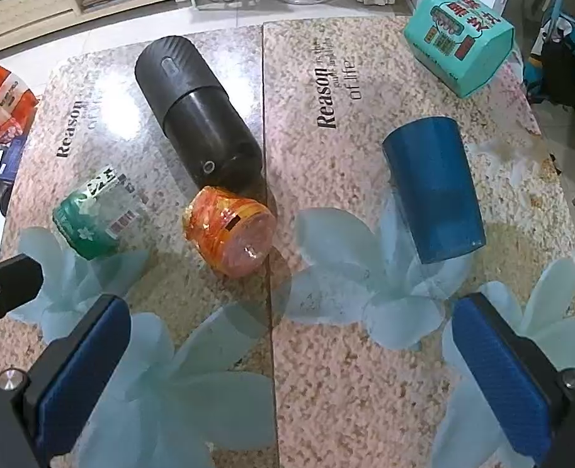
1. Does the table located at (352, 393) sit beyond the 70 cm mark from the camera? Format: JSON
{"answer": false}
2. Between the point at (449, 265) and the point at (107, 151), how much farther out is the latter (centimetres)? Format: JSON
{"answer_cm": 6.9}
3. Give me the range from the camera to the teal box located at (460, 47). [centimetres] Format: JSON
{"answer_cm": 33.6}
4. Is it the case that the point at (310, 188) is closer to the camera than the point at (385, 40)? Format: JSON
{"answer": true}
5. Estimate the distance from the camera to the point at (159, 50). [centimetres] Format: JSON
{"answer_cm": 35.6}
